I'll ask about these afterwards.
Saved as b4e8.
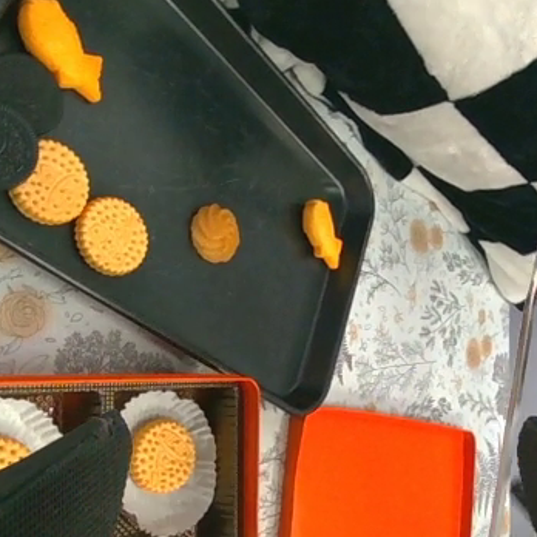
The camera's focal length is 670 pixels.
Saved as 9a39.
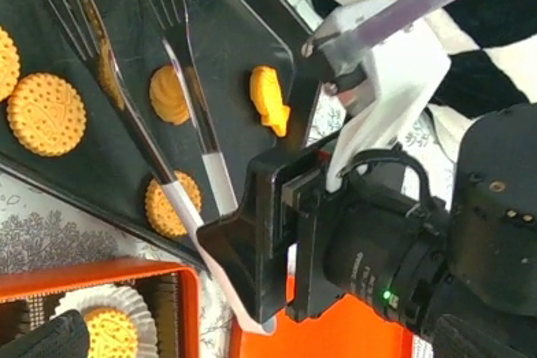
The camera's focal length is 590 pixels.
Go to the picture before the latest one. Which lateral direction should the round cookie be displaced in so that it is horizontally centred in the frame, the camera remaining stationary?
Right.
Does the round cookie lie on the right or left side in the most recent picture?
Left.
